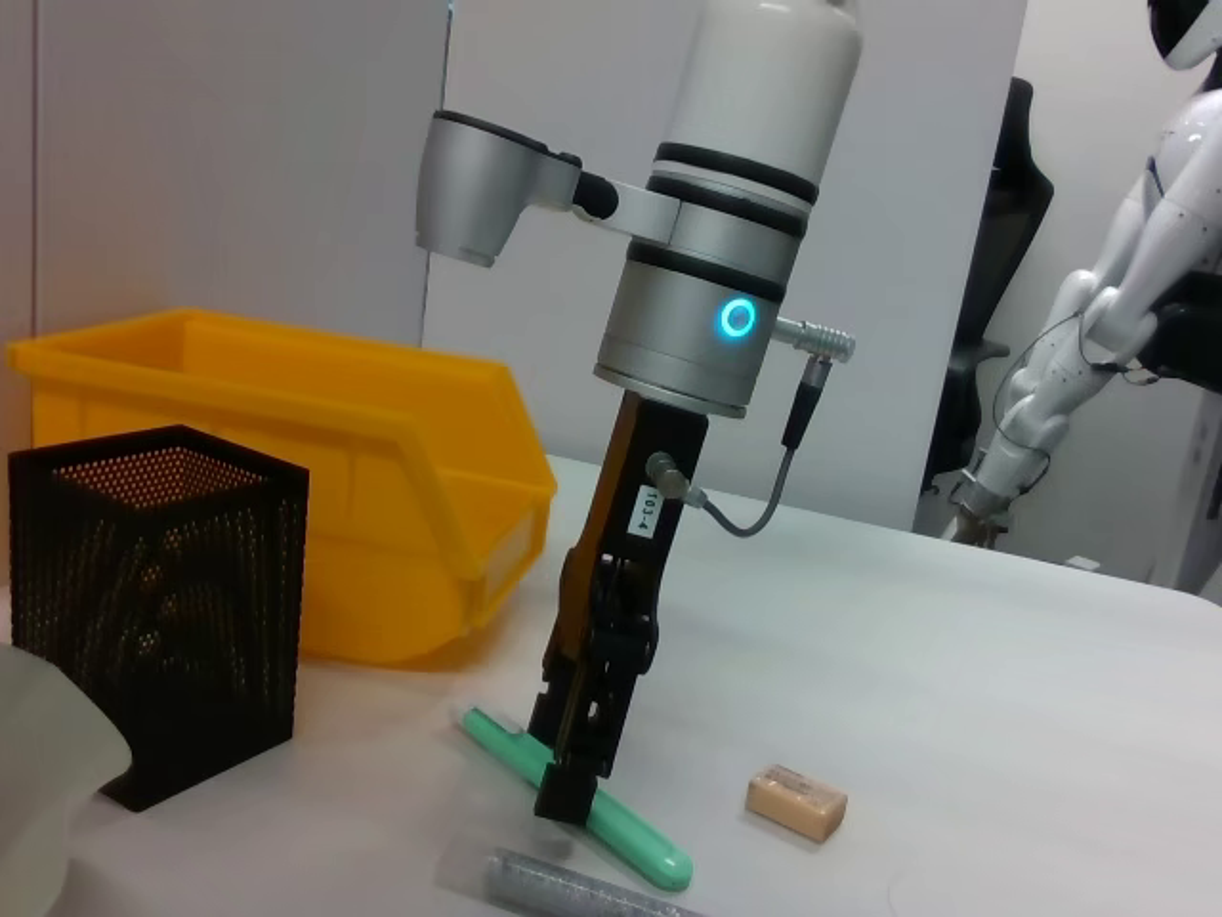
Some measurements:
(1) would the tan eraser be more than 5 cm across
Return a boolean.
Solution: False
(2) Give the true size of the tan eraser along its longest axis. (in cm) Number only.
Solution: 3.6
(3) Distance, the tan eraser at pixel (x=795, y=803) to the green art knife at pixel (x=640, y=843)? (in cm) Number only.
Solution: 6.7
(4) How much distance separates the camera from the yellow trash can? (in cm) Number only.
Solution: 48.9
